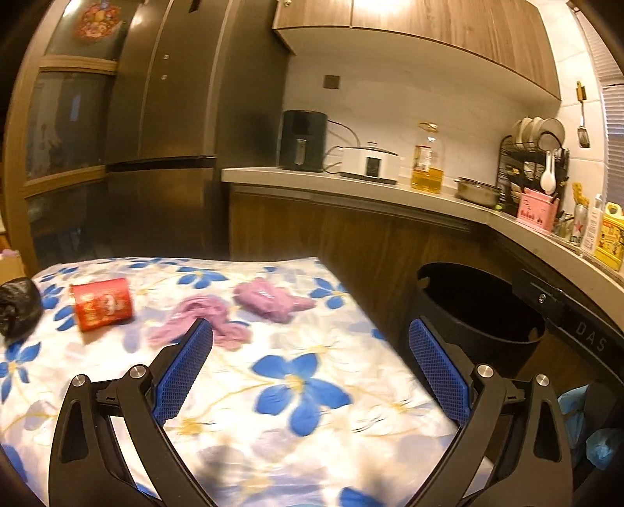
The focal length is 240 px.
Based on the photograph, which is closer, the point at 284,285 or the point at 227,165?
the point at 284,285

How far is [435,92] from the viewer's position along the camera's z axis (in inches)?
39.32

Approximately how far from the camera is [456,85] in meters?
0.941

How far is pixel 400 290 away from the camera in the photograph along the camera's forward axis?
2.820 ft

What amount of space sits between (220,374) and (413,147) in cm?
135.2

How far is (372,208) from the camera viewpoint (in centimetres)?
78.4

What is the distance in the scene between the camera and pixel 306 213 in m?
0.840

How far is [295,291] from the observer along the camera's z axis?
41.0 centimetres

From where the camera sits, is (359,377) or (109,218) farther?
(109,218)

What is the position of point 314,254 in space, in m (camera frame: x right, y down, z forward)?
(0.014, -0.002, 0.885)

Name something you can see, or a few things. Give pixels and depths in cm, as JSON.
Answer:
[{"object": "floral tabletop", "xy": [312, 441], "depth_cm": 15.4}, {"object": "pink crumpled wrappers", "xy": [218, 316], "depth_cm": 25.4}]

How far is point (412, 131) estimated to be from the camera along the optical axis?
44.02 inches

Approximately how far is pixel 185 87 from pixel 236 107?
0.236m

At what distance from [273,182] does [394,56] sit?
1.092 meters

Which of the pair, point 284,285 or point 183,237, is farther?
point 183,237

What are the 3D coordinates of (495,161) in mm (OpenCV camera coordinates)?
(1100, -555, 1033)

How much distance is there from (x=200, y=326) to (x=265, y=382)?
142 millimetres

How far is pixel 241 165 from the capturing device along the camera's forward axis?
96.4cm
